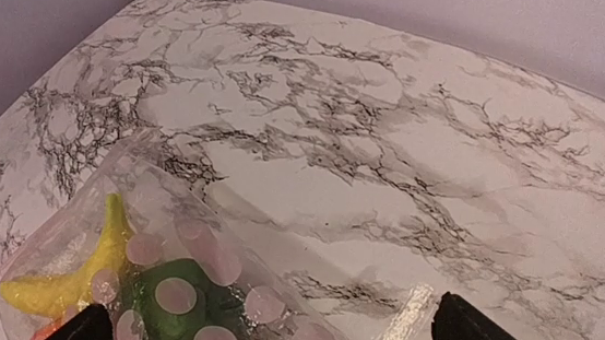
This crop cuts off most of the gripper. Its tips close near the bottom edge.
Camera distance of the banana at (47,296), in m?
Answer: 0.244 meters
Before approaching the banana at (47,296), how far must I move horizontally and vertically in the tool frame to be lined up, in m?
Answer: left 0.173 meters; down 0.131 meters
